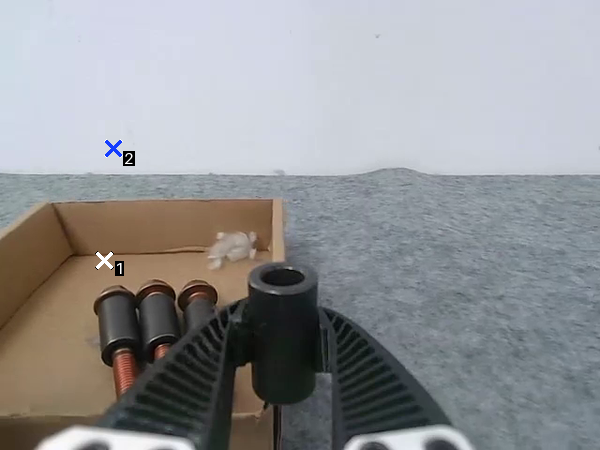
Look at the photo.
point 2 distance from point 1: 7.4 inches
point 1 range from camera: 11.0 inches
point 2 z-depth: 16.8 inches
